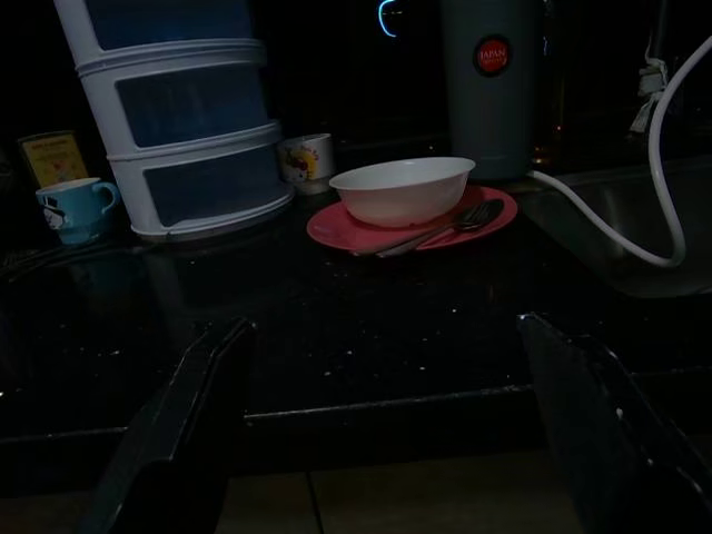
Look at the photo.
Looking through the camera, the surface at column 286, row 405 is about 235 mm away.
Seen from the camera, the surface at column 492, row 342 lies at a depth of 265 mm.
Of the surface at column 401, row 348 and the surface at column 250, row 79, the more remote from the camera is the surface at column 250, row 79.
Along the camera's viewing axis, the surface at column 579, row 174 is 652 mm out.
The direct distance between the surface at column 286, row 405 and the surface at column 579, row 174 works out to 582 mm.
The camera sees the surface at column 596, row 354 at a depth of 81 mm.
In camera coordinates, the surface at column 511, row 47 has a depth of 553 mm.
